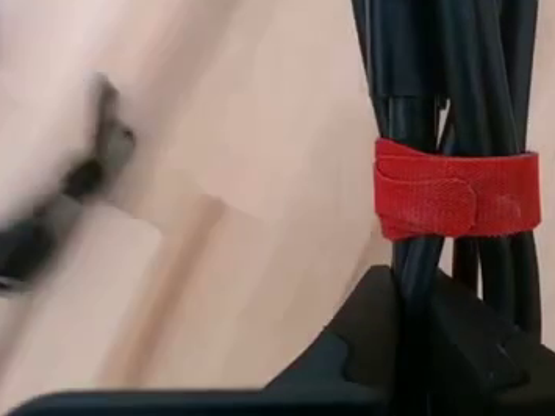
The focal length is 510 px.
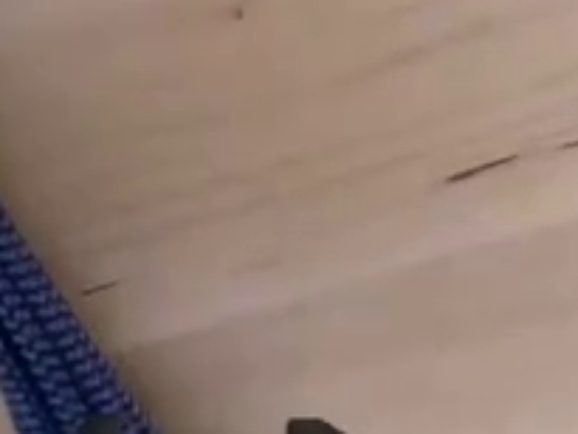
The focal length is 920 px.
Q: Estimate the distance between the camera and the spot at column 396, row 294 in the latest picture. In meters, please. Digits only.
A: 0.142
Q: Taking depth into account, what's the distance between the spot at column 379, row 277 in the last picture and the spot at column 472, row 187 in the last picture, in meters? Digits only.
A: 0.018
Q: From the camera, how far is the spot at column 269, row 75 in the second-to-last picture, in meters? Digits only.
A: 0.267
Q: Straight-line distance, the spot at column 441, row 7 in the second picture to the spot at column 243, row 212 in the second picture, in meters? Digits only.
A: 0.038
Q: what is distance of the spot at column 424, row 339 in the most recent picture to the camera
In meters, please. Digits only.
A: 0.146
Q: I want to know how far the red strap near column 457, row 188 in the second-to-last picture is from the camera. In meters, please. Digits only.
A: 0.083
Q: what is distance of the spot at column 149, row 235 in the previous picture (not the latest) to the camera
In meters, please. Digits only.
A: 0.272
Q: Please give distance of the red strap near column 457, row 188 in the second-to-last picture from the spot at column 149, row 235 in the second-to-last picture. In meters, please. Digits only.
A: 0.212
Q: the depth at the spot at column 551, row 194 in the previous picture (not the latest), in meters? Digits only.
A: 0.227
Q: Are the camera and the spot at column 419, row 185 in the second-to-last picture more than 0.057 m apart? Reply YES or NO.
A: YES.
